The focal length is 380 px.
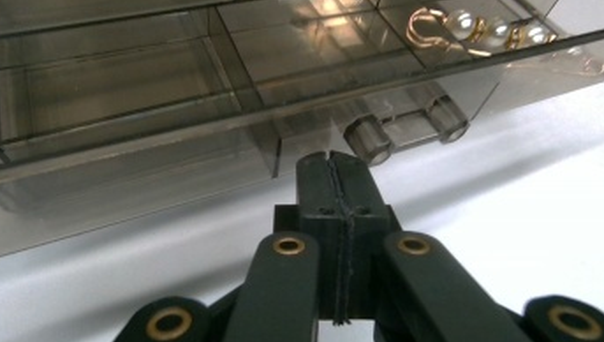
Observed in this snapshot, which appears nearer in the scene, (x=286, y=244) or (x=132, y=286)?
(x=286, y=244)

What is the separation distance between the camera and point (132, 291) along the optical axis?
12.3cm

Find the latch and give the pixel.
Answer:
(404, 126)

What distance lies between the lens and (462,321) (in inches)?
2.17

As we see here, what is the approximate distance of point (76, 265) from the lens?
0.125m

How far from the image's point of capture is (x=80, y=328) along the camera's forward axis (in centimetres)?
11.6

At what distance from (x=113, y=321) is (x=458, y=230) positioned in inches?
5.02

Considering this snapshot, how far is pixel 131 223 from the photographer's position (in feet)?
0.444

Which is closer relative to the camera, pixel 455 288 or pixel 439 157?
pixel 455 288

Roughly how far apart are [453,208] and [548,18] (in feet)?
0.331

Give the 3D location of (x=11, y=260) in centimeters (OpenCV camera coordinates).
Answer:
(-9.6, 3.0, 12.3)

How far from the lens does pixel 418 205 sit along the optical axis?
6.16 inches

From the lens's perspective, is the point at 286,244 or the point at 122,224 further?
the point at 122,224

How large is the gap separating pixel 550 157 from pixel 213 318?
17.9 centimetres

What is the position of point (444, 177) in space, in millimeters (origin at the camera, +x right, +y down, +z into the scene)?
(61, 3, 166)

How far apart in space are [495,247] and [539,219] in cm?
2.7

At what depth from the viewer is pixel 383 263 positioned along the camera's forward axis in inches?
2.88

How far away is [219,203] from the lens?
145mm
